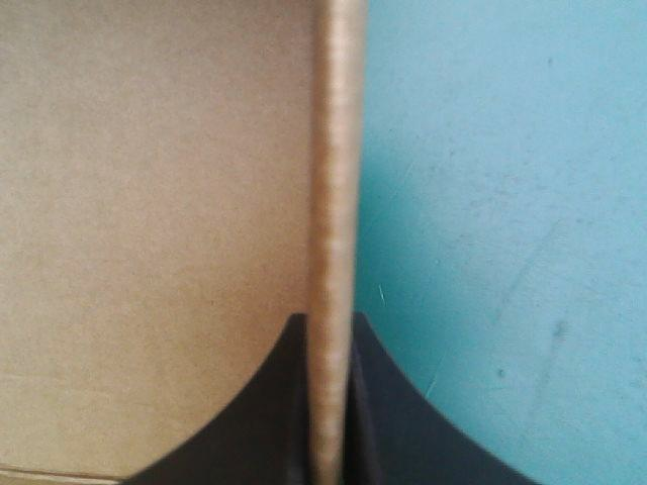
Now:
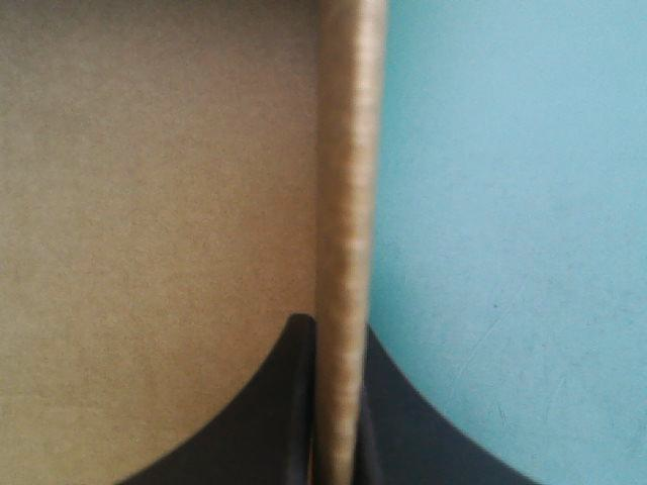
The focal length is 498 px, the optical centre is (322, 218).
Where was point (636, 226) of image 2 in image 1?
[512, 109]
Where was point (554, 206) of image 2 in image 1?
[435, 94]
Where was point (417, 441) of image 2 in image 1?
on the gripper
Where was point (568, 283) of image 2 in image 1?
[443, 172]
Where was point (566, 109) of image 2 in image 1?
out of view
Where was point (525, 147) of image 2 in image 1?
[409, 30]
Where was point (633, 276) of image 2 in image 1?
[505, 160]
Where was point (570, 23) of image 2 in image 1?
out of view
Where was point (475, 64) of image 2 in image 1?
out of view
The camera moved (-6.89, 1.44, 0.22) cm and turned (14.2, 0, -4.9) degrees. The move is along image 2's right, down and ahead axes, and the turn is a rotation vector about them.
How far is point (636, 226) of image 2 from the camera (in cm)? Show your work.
Same point in image 1: (512, 109)
Lens distortion: small
Corrected for the turn = (512, 109) rotated by (-14.2, 0, 4.9) degrees = (512, 250)
Disparity in x = 512 - 636 = -124 px
Pixels from centre = 512 - 322 = 190 px
Depth = (focal length · move right - pixels from centre · move ahead) / disparity = (498 · (-6.89) - 190 · 0.22) / (-124) = (-3431.22 - 41.8) / (-124) = -3473.02 / (-124) = 28.0 cm
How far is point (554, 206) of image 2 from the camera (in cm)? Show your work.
Same point in image 1: (435, 94)
Lens distortion: small
Corrected for the turn = (435, 94) rotated by (-14.2, 0, 4.9) degrees = (437, 229)
Disparity in x = 437 - 554 = -117 px
Pixels from centre = 437 - 322 = 115 px
Depth = (focal length · move right - pixels from centre · move ahead) / disparity = (498 · (-6.89) - 115 · 0.22) / (-117) = (-3431.22 - 25.3) / (-117) = -3456.52 / (-117) = 29.5 cm
